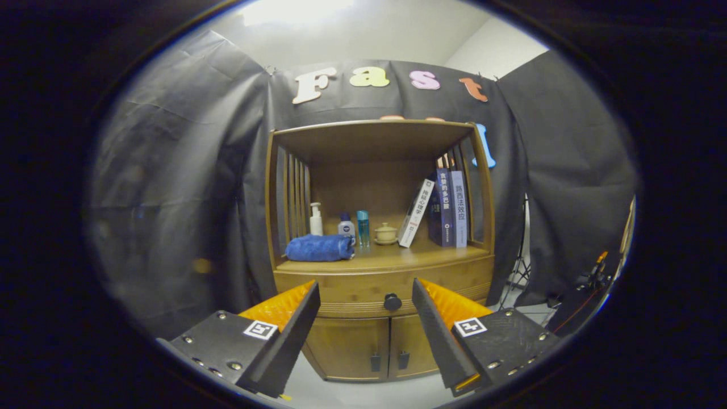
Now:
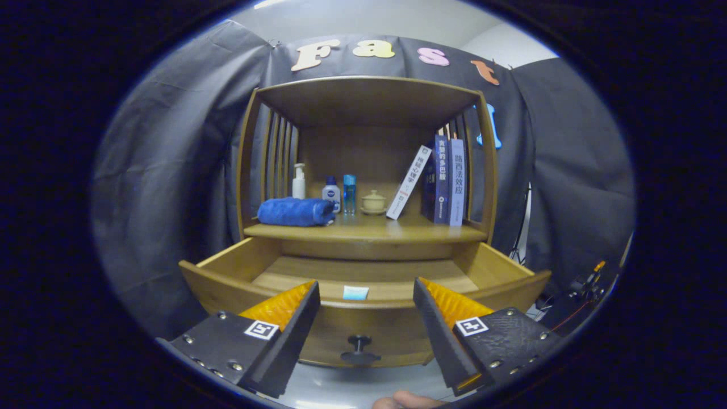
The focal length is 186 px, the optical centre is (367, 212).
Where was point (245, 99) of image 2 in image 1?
[251, 133]
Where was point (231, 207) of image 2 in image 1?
[248, 242]
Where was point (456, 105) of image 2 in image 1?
[453, 138]
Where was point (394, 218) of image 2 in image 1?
[406, 246]
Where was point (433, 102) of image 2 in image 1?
[431, 138]
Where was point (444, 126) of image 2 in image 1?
[443, 156]
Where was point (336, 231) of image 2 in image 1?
[359, 263]
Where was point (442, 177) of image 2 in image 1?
[445, 206]
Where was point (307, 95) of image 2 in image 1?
[319, 138]
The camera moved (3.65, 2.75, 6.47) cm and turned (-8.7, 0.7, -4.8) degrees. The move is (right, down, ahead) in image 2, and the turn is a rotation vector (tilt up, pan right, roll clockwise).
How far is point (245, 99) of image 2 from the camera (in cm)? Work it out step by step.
In image 1: (251, 133)
Lens distortion: too large to triangulate
Depth ≈ 59.0 cm
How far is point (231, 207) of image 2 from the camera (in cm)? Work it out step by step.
In image 1: (248, 242)
Lens distortion: too large to triangulate
Depth ≈ 65.0 cm
